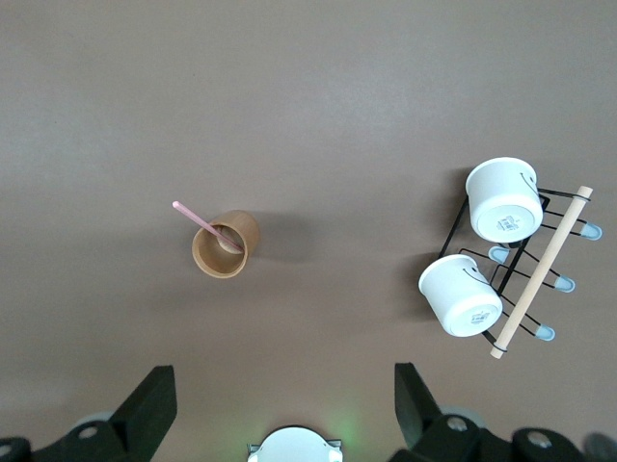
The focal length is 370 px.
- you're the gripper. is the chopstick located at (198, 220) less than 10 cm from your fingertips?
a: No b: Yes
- a
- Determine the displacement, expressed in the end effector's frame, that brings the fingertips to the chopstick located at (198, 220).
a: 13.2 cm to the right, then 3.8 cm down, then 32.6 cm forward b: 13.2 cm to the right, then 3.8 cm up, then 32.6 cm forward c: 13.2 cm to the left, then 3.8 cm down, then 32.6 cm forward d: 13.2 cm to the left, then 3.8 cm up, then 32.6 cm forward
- d
